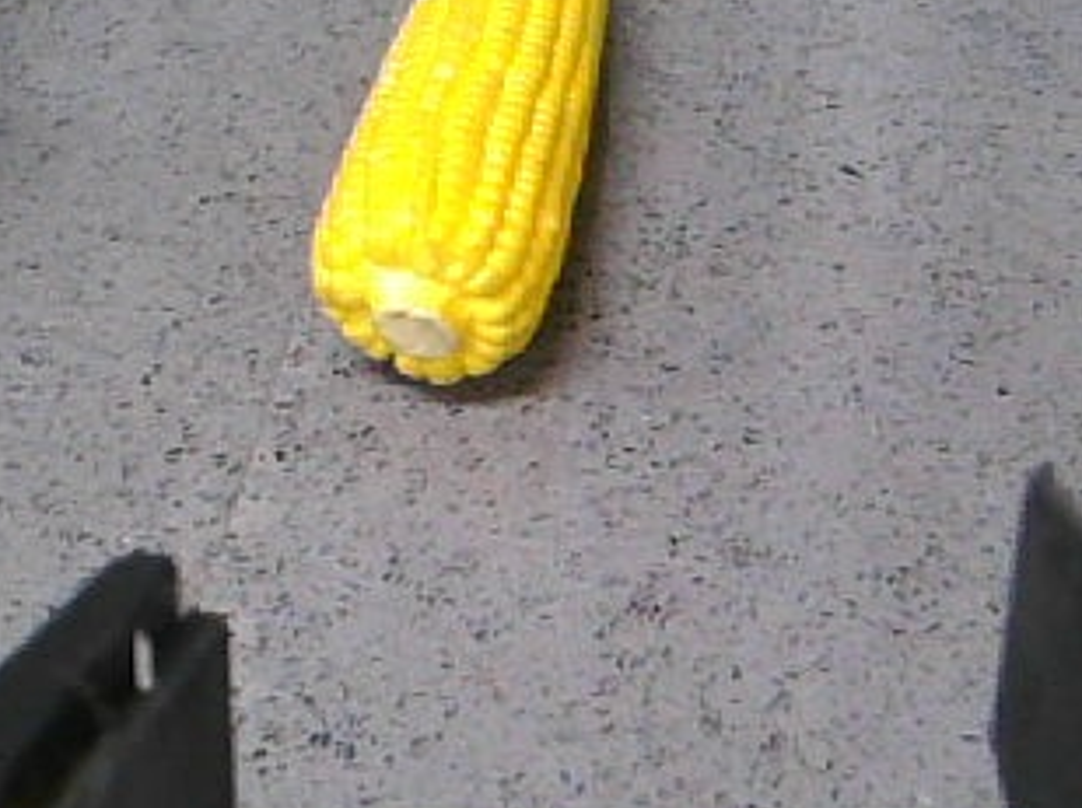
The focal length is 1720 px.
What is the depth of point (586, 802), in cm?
30.0
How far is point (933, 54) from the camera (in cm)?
45.5
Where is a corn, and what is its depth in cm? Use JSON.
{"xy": [446, 218], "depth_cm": 34.6}
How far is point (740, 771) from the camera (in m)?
0.30
